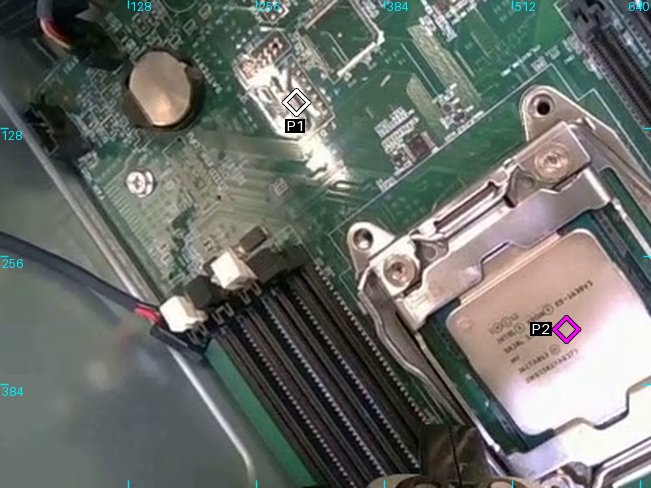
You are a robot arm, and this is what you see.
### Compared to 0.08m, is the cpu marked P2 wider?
Nope.

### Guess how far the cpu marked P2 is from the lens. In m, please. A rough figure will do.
About 0.15m.

